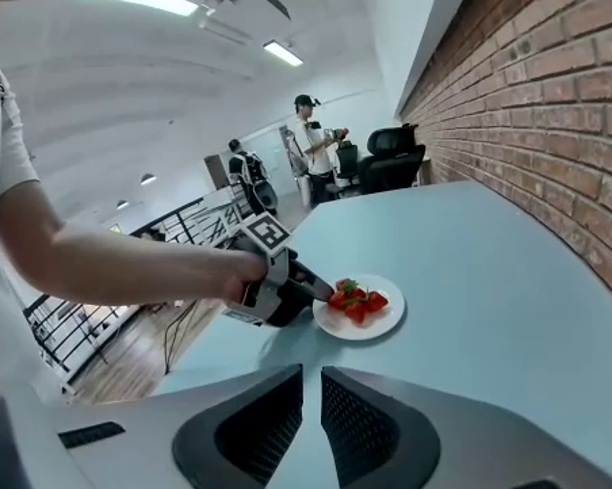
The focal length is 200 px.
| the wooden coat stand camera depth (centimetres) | Wooden coat stand not visible. |
| d(pixel [356, 363], pixel [493, 335]) (centimetres) | 19.1 |
